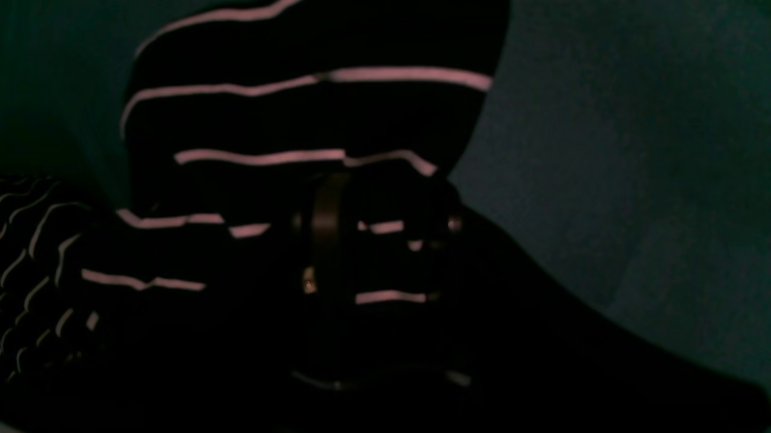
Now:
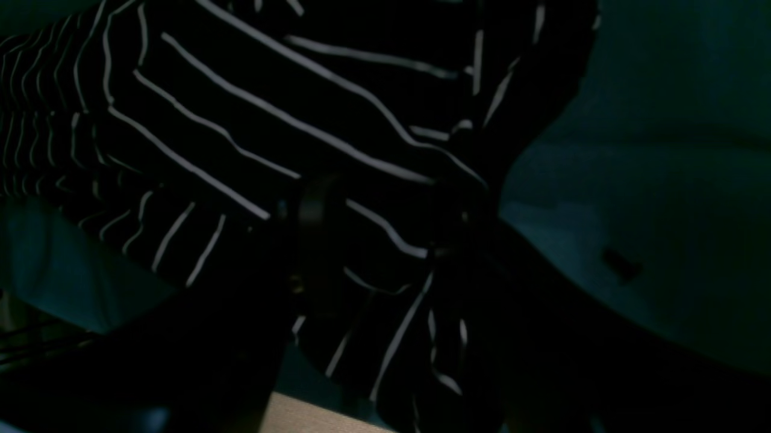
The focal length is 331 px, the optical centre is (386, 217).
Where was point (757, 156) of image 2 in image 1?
out of view
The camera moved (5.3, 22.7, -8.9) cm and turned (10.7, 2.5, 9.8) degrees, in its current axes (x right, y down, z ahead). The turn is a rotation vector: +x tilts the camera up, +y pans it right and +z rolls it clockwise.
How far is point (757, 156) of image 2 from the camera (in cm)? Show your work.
Match in image 1: out of view, so can't triangulate
Depth by eye ≈ 13.4 cm
